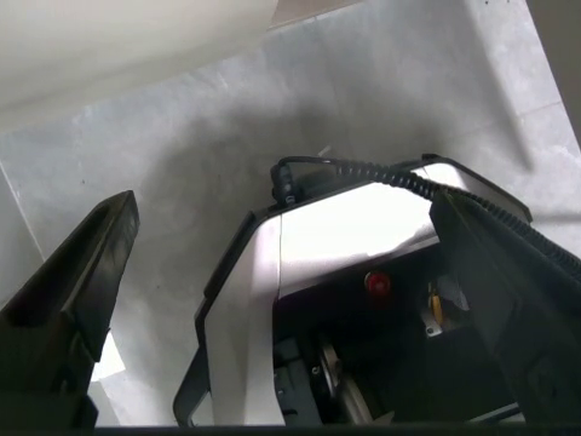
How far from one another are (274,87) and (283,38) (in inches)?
2.97

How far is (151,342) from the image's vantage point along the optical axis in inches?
27.62

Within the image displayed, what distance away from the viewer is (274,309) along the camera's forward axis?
47.9 cm

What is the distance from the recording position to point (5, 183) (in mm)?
579

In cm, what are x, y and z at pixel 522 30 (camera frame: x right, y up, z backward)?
(39.6, 32.1, -71.2)

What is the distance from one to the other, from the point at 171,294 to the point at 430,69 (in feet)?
1.95

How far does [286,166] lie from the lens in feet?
1.58

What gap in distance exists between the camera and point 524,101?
745mm

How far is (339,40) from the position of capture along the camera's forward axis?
2.101 ft

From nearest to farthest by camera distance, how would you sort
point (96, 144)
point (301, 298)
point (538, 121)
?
point (301, 298), point (96, 144), point (538, 121)

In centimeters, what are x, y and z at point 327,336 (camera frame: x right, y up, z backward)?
(4.7, -15.3, -51.4)

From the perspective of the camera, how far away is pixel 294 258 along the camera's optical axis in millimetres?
466

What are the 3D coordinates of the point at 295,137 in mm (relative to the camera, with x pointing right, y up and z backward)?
(8, 135, -672)

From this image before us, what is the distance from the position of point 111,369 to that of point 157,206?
320mm

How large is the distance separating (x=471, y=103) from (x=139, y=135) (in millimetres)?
572

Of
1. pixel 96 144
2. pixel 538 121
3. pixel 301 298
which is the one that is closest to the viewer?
pixel 301 298

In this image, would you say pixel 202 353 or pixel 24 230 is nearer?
pixel 202 353

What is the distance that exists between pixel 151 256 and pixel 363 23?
0.52 meters

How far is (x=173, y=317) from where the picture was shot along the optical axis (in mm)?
701

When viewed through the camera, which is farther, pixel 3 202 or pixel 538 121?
pixel 538 121

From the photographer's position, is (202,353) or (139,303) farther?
(139,303)

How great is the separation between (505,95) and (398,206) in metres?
0.41

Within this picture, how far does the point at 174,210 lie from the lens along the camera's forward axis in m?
0.66
